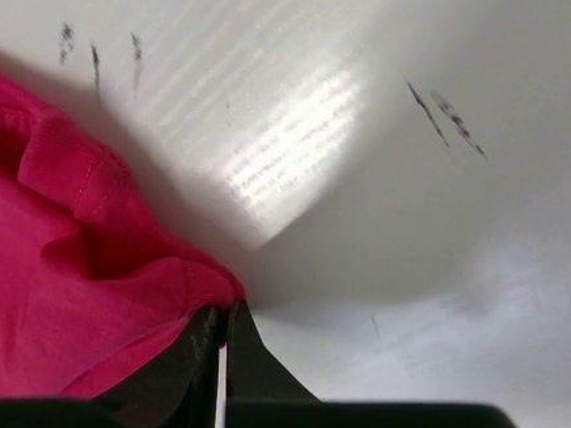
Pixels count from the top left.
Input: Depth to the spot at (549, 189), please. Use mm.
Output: approx. 113 mm
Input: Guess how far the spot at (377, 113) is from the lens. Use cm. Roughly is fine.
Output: approx. 12 cm
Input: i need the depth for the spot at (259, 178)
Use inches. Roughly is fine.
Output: approx. 5 in
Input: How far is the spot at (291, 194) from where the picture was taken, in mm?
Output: approx. 132 mm
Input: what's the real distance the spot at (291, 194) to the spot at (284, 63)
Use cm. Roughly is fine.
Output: approx. 3 cm
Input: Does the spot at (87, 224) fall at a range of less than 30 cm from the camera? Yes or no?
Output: yes
